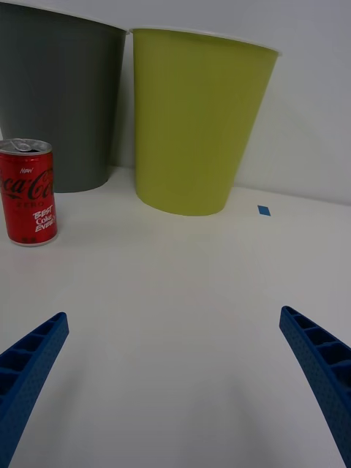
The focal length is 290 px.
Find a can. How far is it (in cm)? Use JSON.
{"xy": [25, 174], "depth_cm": 27.1}
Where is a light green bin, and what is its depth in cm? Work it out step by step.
Position in the image: (195, 112)
Endpoints: (170, 211), (207, 34)
Size in the image = √((207 - 170)² + (211 - 34)²) = 181 px
Physical size ≈ 22.5 cm
Distance = focal length · physical size / size in the image = 290 · 22.5 / 181 = 36.0 cm
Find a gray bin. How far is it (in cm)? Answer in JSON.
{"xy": [66, 83], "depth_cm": 35.8}
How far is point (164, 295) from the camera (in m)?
0.280
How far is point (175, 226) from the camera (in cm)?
40.2
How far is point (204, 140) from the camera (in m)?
0.371
